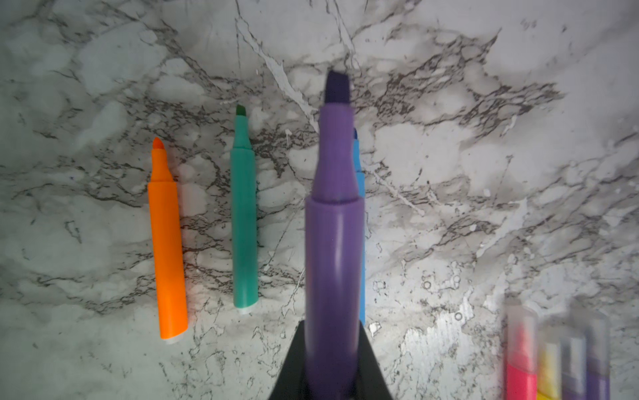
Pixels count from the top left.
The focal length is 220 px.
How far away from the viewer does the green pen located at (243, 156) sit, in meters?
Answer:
It's roughly 0.137 m from the lens.
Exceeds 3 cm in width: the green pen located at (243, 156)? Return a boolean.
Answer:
False
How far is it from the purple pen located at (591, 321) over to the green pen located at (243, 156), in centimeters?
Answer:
Best guess: 25.8 cm.
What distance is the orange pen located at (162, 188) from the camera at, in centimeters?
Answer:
It's about 13.9 cm away.
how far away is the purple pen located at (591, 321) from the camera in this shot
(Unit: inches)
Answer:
Somewhere near 6.1 in.
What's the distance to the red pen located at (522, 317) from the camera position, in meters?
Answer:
Its depth is about 0.146 m.
